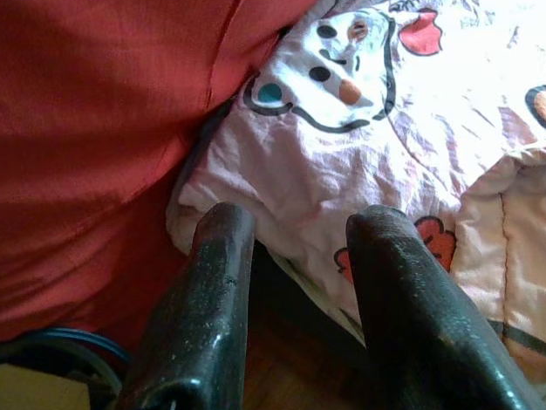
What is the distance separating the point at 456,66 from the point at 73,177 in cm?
43.2

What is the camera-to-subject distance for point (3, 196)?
0.20 m

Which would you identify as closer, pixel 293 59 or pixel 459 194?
pixel 459 194

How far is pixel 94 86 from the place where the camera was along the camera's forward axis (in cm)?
18.2

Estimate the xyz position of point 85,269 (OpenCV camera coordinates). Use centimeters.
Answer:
(-20.3, 7.0, 37.6)

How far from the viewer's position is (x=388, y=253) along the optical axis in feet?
0.24

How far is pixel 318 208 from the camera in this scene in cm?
34.4

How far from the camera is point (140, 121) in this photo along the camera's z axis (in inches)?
9.86

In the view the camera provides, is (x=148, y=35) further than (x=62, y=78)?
Yes

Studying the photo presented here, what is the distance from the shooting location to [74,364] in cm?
43.2

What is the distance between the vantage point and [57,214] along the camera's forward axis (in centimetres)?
25.8

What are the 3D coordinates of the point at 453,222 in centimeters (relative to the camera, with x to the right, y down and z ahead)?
(16.1, 1.6, 31.0)

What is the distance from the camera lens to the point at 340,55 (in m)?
0.40

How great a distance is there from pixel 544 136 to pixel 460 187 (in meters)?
0.14

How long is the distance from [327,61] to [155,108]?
0.22 m

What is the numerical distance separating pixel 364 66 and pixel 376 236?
1.205ft

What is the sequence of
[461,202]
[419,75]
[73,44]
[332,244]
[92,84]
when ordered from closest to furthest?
[73,44], [92,84], [461,202], [332,244], [419,75]

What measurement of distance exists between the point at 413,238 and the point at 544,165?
294 mm

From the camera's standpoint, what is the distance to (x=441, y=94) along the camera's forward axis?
395mm

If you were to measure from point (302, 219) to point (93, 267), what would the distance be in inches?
9.33

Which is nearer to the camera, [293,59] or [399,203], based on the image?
[399,203]

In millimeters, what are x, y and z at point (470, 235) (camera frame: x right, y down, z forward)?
(170, 27, 299)

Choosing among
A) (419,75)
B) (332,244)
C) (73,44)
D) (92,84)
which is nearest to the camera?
(73,44)
